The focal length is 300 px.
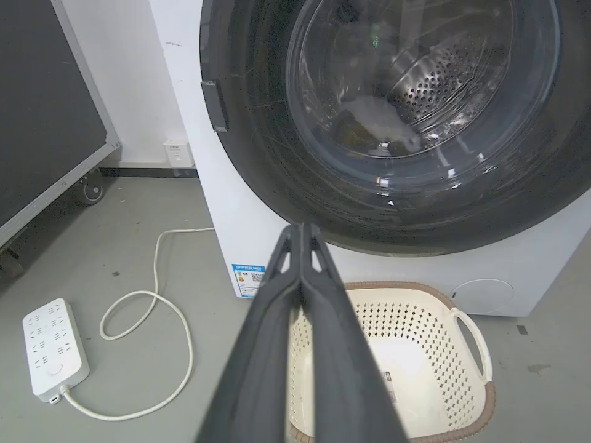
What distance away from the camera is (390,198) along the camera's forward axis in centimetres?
43.9

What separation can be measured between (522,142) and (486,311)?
384mm

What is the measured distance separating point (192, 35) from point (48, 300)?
795mm

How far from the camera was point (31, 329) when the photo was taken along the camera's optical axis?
0.680m

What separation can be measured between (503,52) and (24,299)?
1.136 meters

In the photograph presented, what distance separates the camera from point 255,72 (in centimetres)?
35.5

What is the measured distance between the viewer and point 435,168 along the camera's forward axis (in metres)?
0.434

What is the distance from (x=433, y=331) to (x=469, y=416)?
0.481ft

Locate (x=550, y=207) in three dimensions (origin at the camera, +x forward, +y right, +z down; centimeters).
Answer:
(36.7, 32.6, -1.7)

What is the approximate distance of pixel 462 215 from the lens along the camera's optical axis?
1.334 ft

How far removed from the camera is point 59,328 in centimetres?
67.7

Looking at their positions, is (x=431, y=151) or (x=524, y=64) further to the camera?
(x=431, y=151)

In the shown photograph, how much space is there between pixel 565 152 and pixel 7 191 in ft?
3.682

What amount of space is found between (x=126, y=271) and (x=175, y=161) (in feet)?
1.567

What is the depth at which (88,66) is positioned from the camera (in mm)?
972

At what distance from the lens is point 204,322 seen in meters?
0.686

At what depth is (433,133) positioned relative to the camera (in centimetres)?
41.8

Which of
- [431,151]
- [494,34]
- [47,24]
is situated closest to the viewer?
[494,34]

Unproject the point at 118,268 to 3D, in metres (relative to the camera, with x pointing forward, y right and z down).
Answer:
(0.846, -0.493, 0.131)

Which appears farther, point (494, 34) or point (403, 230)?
point (403, 230)

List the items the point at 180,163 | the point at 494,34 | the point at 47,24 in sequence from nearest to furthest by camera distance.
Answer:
1. the point at 494,34
2. the point at 47,24
3. the point at 180,163

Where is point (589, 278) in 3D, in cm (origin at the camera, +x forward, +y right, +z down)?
(67.4, 70.1, 13.7)
